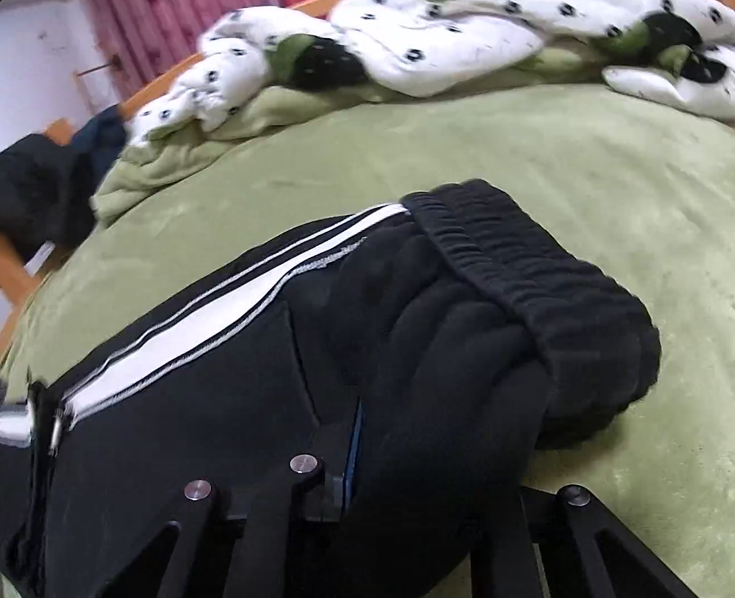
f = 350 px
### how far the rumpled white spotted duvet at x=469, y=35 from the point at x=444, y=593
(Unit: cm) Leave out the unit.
60.8

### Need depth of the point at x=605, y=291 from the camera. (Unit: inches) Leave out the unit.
3.9

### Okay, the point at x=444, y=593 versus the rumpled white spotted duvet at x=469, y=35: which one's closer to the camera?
point at x=444, y=593

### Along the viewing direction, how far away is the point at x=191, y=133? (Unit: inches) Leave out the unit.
22.9

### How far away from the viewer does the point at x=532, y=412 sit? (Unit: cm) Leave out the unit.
8.3

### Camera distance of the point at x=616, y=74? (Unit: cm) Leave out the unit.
34.1

